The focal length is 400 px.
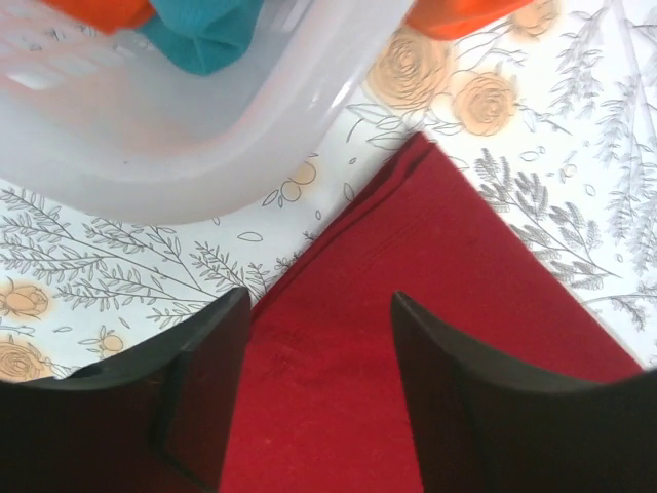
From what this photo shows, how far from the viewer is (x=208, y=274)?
0.197 m

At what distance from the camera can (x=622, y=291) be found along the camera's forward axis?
226 mm

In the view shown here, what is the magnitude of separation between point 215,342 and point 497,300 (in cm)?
16.8

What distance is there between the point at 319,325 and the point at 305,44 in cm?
16.2

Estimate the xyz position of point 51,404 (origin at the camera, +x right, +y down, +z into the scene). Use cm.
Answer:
(-3.0, 1.7, 4.5)

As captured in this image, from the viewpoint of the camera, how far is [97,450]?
0.057m

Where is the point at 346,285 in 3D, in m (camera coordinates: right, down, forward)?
(0.013, 0.018, 0.206)

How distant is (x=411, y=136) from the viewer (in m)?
0.182

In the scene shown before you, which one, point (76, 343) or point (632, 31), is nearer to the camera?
point (632, 31)

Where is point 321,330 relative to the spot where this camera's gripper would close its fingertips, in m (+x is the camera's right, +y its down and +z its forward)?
(0.002, 0.025, 0.066)

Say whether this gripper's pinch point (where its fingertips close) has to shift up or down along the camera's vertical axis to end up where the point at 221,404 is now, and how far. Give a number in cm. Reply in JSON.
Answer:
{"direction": "down", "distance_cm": 2.6}

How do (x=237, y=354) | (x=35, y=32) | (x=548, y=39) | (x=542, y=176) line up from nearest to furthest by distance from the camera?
1. (x=35, y=32)
2. (x=237, y=354)
3. (x=548, y=39)
4. (x=542, y=176)

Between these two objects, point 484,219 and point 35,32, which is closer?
point 35,32

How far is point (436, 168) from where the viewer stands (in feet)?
0.616

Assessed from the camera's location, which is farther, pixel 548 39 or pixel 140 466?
pixel 548 39

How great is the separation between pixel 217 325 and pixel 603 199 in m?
0.202

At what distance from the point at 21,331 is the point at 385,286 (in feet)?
0.605

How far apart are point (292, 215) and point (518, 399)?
148 millimetres

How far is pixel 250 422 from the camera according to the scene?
233mm

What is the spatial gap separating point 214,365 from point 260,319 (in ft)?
0.339

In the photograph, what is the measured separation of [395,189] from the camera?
0.190 metres

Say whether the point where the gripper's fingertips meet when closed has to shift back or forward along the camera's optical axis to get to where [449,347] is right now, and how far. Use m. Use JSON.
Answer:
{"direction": "back", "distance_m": 0.060}

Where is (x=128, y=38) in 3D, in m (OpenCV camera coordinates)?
(-0.057, -0.063, 0.119)

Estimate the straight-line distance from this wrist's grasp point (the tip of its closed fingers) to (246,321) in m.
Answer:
0.028

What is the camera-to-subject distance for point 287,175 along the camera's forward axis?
0.079 m

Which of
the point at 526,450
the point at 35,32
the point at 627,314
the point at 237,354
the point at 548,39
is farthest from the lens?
the point at 627,314

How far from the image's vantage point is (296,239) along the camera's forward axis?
0.639 feet
